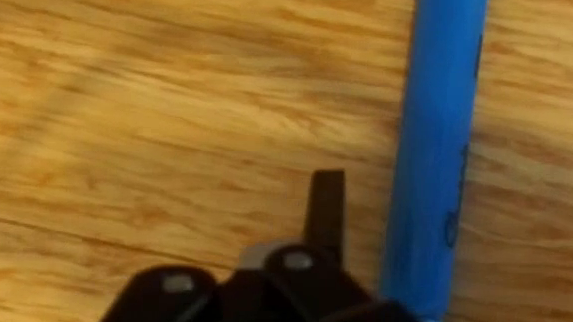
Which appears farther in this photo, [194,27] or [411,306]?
[194,27]

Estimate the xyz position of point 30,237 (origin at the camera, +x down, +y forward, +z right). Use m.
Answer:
(0.019, 0.193, -0.064)

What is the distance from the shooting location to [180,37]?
0.198 meters

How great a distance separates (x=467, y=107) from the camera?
0.172m

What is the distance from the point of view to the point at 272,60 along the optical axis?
195mm

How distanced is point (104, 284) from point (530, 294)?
0.348ft

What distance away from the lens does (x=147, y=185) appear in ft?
0.631

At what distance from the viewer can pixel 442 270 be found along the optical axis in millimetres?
168

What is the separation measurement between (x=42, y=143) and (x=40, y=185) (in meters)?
0.011

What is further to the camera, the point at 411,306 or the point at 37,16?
the point at 37,16

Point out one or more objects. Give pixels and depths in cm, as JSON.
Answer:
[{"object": "slim blue cylindrical marker", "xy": [440, 117], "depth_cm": 16.8}]

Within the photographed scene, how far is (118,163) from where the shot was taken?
0.194 metres

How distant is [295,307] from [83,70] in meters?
0.113

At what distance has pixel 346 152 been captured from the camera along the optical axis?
189 mm

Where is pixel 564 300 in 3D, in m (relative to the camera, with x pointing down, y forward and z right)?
(0.035, 0.178, 0.069)

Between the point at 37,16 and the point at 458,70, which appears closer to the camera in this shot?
the point at 458,70

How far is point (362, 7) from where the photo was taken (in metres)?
0.196
